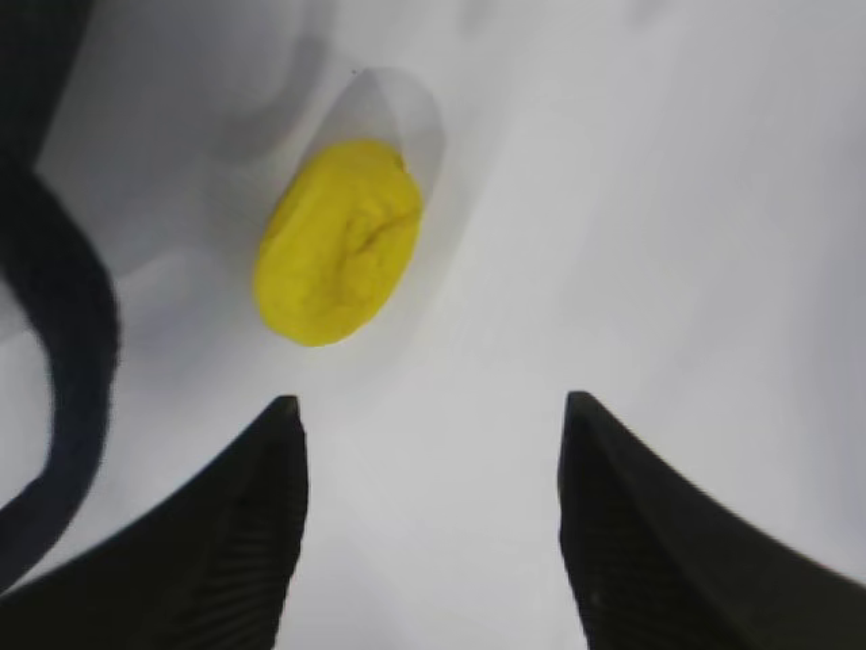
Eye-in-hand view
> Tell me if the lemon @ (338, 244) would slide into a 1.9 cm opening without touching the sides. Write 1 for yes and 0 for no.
0
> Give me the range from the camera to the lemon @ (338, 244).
approx. 216 mm
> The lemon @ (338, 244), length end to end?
approx. 77 mm
